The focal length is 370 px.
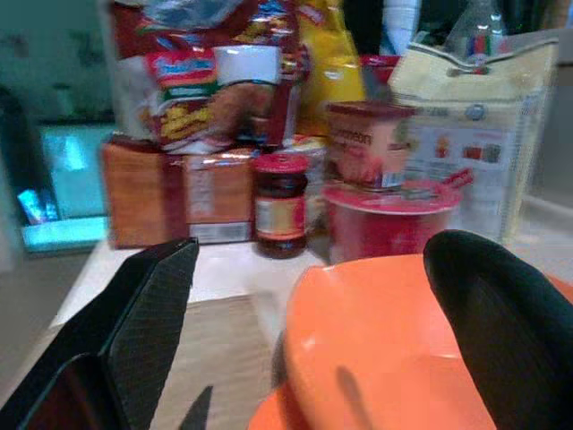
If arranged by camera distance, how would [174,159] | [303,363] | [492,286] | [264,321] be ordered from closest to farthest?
[492,286] → [303,363] → [264,321] → [174,159]

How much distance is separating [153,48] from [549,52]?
386 millimetres

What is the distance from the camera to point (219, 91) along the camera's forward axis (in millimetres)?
370

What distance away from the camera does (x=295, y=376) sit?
0.16m

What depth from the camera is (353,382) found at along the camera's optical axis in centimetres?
18.6

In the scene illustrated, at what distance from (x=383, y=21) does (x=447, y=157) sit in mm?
291

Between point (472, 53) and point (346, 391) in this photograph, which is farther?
point (472, 53)

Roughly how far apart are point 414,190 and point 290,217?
0.13m

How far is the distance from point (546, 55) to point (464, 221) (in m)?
0.18

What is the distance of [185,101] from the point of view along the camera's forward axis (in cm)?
37.2

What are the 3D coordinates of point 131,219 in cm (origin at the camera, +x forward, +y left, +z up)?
(39.9, 17.5, -0.7)

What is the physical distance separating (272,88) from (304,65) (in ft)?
0.18

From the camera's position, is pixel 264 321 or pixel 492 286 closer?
pixel 492 286

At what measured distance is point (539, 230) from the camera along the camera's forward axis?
0.45m

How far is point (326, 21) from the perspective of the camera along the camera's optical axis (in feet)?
1.27

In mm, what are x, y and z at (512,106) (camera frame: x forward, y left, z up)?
(343, -213, 102)

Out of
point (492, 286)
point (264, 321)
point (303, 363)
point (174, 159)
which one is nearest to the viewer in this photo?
point (492, 286)

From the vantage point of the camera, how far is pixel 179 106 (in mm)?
372

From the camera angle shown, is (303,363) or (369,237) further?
(369,237)

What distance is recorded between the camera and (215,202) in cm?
40.3

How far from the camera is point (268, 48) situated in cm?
36.4

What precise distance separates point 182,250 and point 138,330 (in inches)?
1.05

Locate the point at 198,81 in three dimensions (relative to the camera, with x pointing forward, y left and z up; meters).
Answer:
(0.371, 0.093, 0.135)
